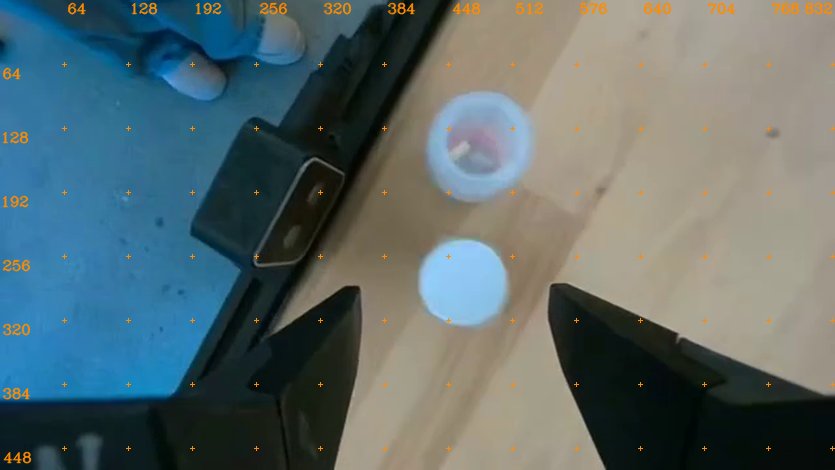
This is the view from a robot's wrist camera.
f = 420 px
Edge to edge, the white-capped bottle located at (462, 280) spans 2.7 cm.
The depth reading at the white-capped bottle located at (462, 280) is 13.0 cm.
